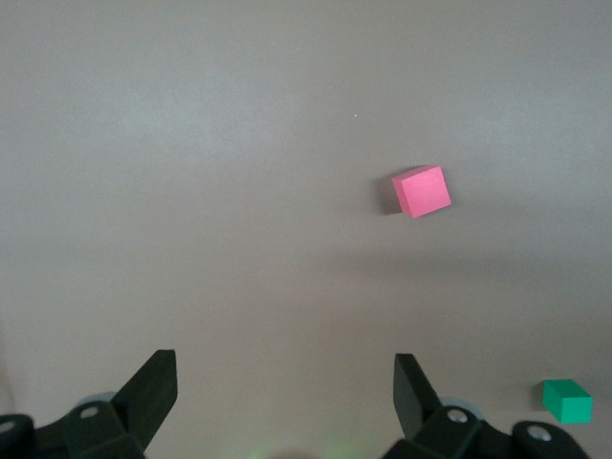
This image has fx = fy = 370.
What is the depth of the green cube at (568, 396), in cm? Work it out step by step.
Real span ≈ 7.1 cm
Edges: (568, 380), (568, 423)
Apparent span = 423 - 380 = 43 px
Depth = focal length · real span / apparent span = 370 · 7.1 / 43 = 61.1 cm
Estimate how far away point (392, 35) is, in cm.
54.6
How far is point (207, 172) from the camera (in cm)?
58.9
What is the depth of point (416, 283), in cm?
62.5
